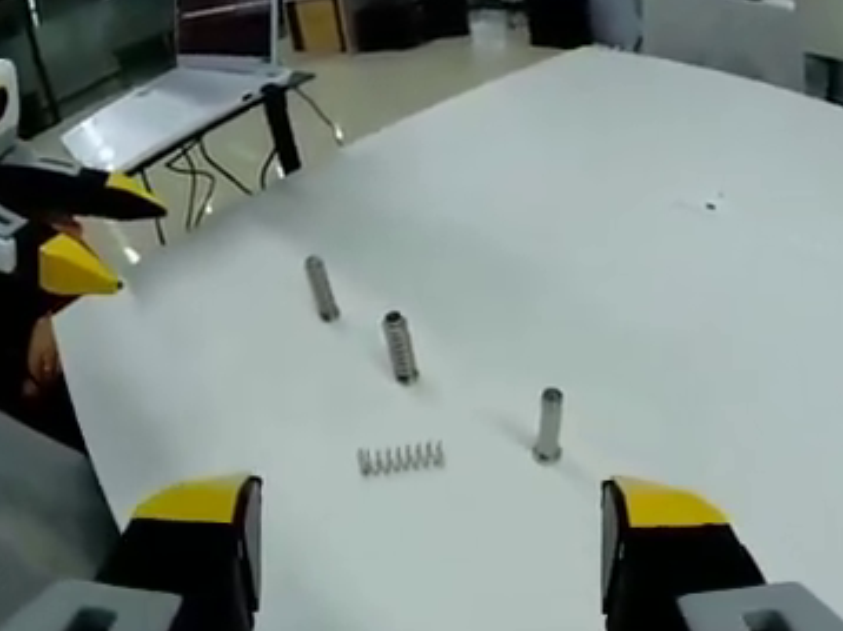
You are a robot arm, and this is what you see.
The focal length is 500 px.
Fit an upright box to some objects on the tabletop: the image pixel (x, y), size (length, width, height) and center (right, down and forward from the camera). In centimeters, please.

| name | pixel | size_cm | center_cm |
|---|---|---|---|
| metal spring | [396, 333] | [1.6, 0.8, 5.4] | [-1.3, 2.7, 32.9] |

